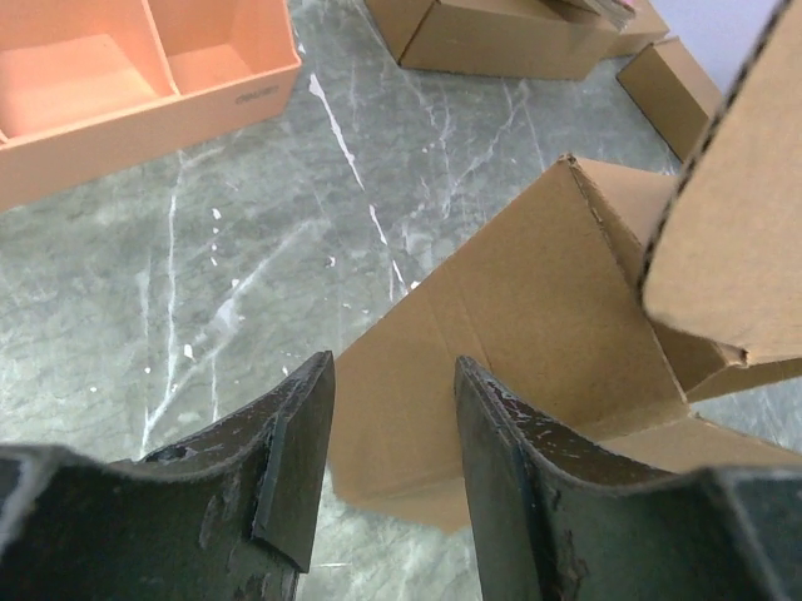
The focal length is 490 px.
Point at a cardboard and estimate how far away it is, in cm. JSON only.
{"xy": [664, 80], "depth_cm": 55.5}
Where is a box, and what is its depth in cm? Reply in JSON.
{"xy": [503, 38], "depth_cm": 42.2}
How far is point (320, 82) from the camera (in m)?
0.355
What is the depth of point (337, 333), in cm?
28.1
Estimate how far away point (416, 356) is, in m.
0.177
